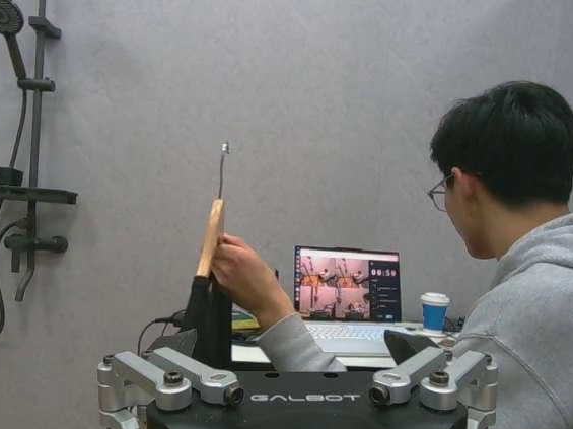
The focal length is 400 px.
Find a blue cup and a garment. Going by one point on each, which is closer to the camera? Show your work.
Blue cup: pixel (435, 303), depth ≈ 125.8 cm
Garment: pixel (536, 319), depth ≈ 41.4 cm
Compare the depths: 41.4 < 125.8
Answer: garment
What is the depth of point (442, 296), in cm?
127.4
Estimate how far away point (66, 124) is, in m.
1.36
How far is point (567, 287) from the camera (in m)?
0.42
